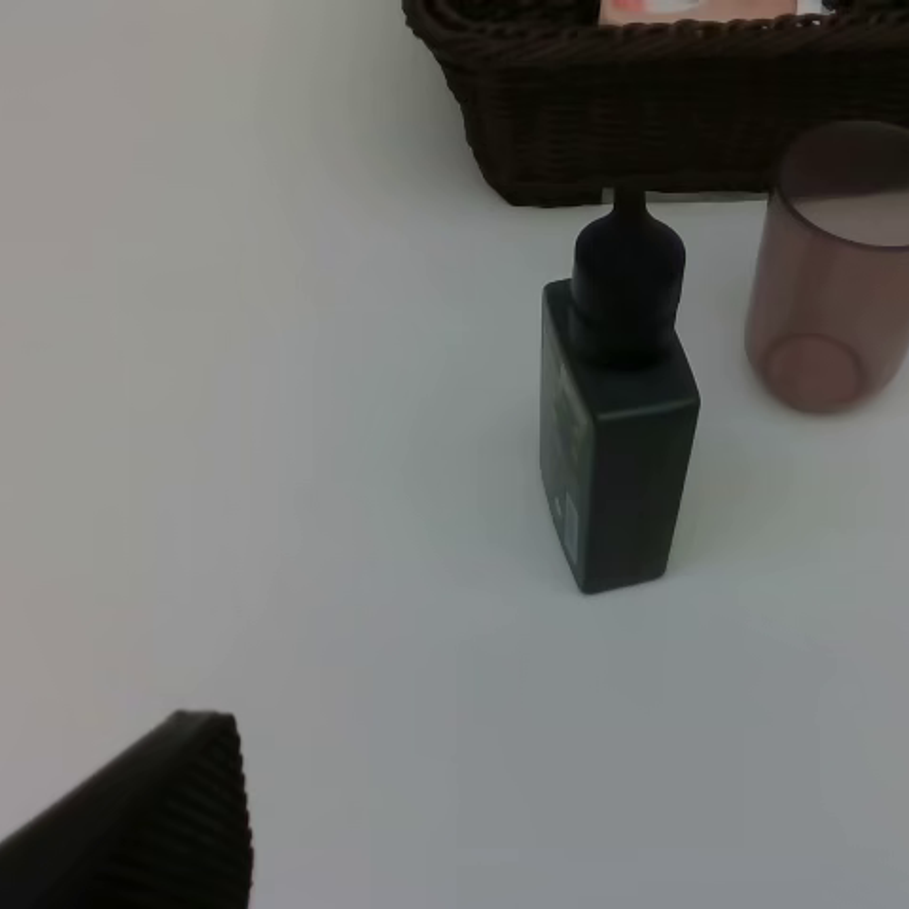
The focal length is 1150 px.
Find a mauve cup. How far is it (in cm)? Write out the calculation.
Pixel: (870, 203)
Endpoints: (778, 399), (901, 130)
Span in the image = sqrt((901 - 778)^2 + (399 - 130)^2) = 296 px
True span: about 11.1 cm
Distance = focal length * true span / span in the image = 1150 * 11.1 / 296 = 43.1 cm
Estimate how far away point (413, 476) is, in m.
0.440
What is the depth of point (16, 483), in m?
0.428
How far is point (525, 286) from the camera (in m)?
0.503
